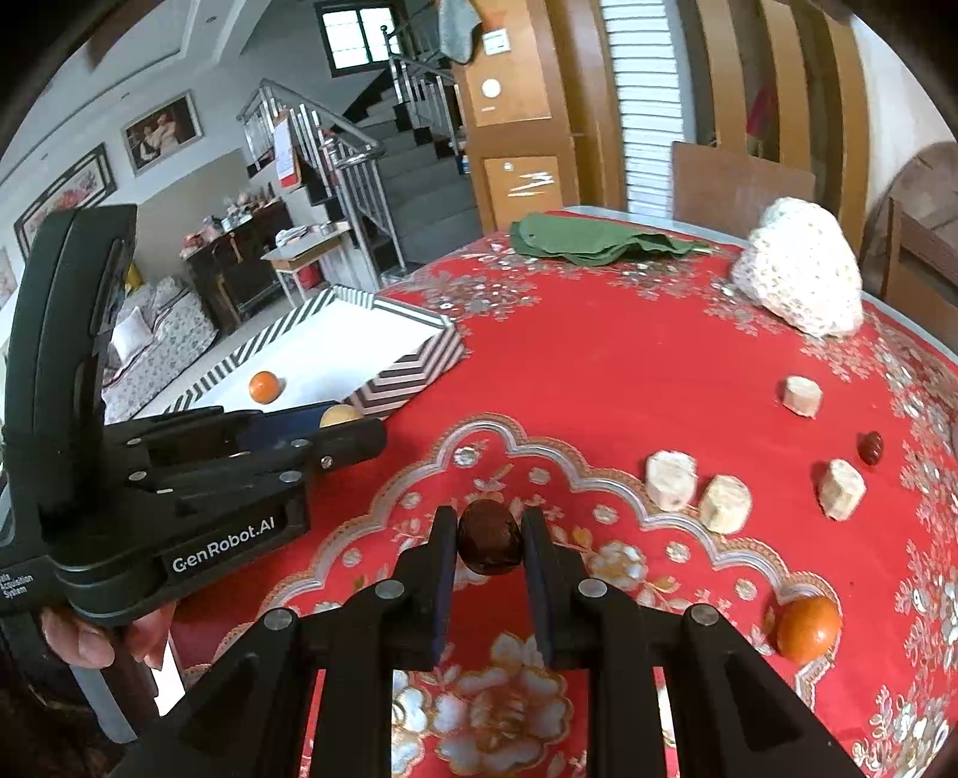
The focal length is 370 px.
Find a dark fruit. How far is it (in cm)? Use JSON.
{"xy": [490, 537], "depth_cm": 10.9}
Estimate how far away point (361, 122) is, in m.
2.763
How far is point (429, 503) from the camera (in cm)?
21.1
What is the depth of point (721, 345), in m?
0.261
